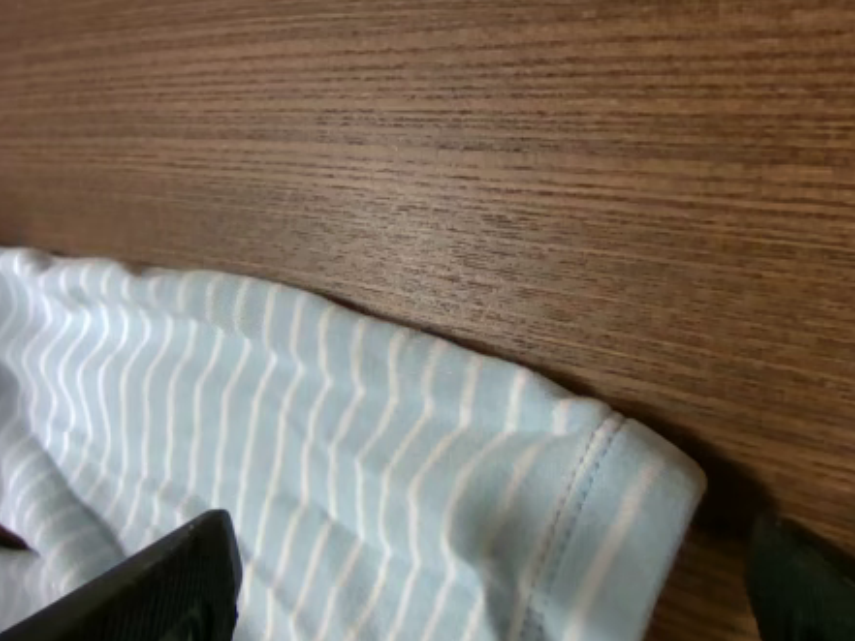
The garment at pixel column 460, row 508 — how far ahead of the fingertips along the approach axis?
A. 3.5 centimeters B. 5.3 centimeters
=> A
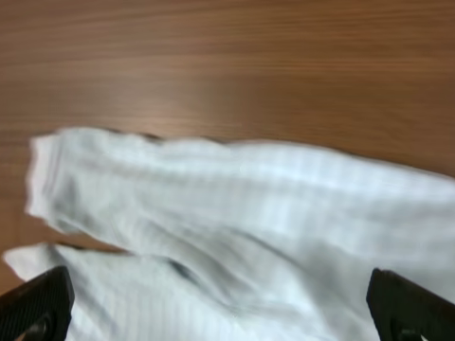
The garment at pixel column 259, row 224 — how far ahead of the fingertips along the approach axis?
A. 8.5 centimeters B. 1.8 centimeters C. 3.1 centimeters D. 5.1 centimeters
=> A
